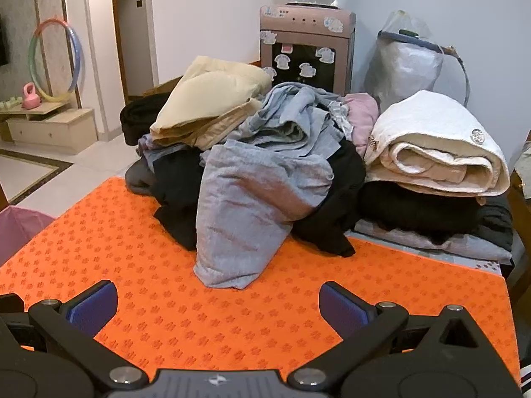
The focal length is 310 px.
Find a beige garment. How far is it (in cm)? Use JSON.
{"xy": [209, 103], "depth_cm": 44.2}
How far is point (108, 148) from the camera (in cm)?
263.5
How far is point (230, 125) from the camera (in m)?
0.448
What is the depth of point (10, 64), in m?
2.752
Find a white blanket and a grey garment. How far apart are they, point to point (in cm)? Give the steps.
White blanket: pixel (428, 145), depth ≈ 33.8 cm
Grey garment: pixel (255, 190), depth ≈ 38.1 cm
Gap in the image plane ≈ 23.8 cm
Depth gap = 38.1 − 33.8 = 4.3 cm
Total distance = √(gap in the image plane² + depth gap²) = √(23.8² + 4.3²) = 24.2 cm
